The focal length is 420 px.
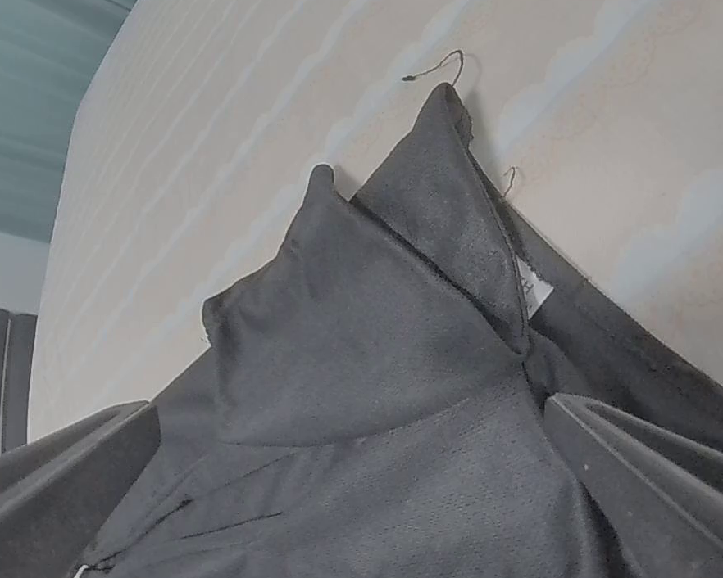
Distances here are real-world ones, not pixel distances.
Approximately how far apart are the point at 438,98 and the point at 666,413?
0.467 feet

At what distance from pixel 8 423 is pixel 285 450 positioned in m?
2.297

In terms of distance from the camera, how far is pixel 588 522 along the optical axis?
116mm

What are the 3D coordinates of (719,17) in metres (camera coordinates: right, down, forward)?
(0.131, -0.089, 0.104)

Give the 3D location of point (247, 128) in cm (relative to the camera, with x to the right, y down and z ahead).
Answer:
(-9.0, -12.4, 30.9)

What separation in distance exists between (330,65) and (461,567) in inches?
10.68

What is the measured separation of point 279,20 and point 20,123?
187.1cm

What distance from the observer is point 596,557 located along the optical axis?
0.368ft

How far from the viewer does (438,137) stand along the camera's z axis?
165 mm

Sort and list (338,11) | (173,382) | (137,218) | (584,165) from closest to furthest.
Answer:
(584,165)
(338,11)
(173,382)
(137,218)

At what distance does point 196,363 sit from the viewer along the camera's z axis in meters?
0.289

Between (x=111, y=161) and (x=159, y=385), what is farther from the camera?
(x=111, y=161)

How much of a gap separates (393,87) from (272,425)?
0.187 meters

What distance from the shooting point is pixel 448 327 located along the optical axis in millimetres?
159

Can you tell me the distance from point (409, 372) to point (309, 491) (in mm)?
83

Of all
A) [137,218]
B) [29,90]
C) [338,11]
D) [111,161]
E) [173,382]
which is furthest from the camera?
[29,90]

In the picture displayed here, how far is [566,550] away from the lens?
11.8cm

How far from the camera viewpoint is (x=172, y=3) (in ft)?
2.010

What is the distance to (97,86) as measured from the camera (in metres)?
1.031

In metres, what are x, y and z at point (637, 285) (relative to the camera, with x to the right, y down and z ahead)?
(0.090, 0.002, 0.127)

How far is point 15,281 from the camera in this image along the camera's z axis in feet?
6.399

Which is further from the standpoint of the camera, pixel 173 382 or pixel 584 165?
pixel 173 382

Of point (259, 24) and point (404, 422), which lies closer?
point (404, 422)
